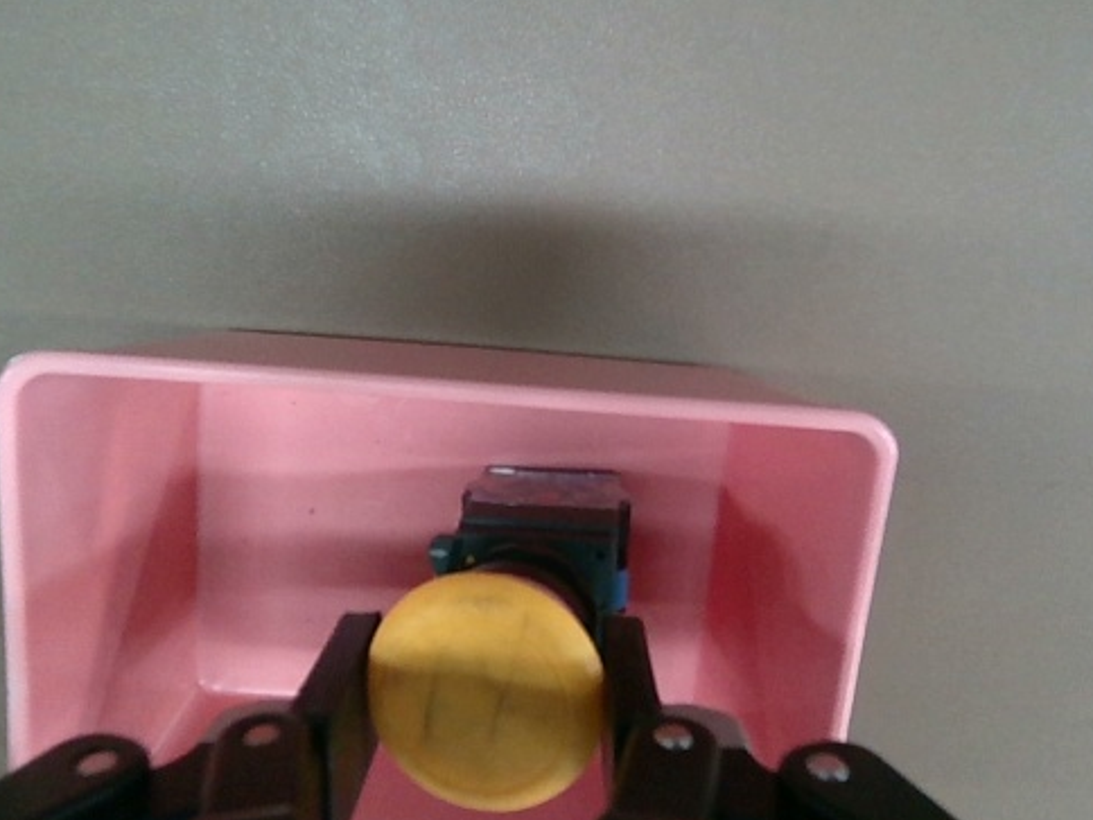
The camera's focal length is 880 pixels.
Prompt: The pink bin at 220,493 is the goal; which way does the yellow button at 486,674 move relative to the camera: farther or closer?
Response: farther

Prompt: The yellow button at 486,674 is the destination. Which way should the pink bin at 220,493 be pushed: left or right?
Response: right

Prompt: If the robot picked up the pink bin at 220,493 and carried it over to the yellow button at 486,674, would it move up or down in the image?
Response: down

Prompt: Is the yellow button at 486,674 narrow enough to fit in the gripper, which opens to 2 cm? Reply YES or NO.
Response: NO

